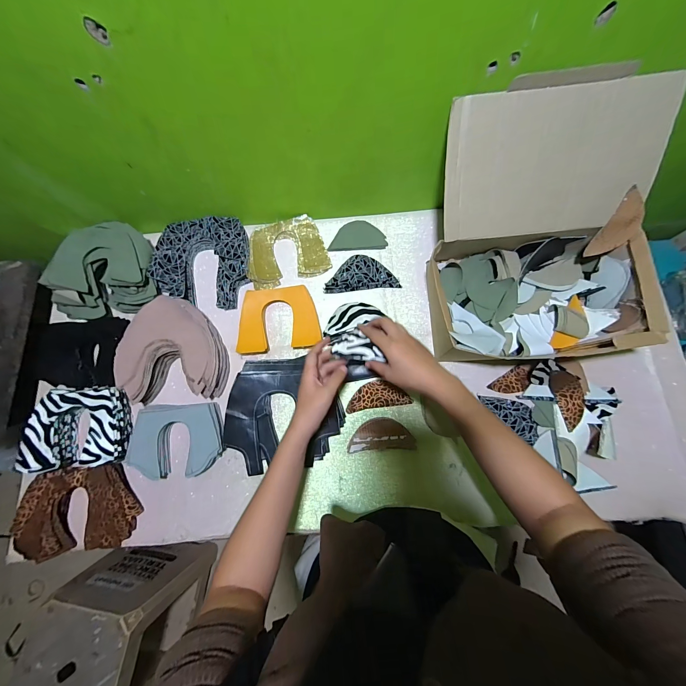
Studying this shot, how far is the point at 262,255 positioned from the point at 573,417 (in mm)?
647

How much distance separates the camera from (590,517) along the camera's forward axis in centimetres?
29.1

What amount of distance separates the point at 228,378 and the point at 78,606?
808mm

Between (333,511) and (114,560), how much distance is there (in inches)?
36.67

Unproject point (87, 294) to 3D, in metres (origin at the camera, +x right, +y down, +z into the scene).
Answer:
(-0.482, -0.091, 0.558)

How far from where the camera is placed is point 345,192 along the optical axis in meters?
0.581

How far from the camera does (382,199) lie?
60.0 cm

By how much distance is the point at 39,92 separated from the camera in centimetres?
37.5

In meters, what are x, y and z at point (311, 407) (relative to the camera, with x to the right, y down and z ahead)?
(-0.044, 0.090, 0.413)

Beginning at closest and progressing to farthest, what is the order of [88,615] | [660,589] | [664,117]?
[660,589]
[664,117]
[88,615]

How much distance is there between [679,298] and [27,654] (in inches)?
69.88

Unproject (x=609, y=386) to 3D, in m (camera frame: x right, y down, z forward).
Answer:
(0.482, 0.079, 0.536)

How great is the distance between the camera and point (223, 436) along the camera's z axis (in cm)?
52.1

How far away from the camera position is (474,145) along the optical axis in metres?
0.436

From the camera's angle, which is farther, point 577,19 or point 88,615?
point 88,615

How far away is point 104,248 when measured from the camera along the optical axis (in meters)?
0.575

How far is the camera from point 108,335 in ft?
1.903

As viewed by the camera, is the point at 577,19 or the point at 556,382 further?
the point at 556,382

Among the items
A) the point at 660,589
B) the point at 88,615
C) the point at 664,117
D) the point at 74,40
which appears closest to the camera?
the point at 660,589

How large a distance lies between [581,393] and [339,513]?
18.09 inches

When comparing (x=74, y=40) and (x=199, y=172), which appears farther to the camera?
(x=199, y=172)

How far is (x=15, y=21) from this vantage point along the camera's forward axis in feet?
1.017

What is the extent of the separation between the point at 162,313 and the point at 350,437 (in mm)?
410
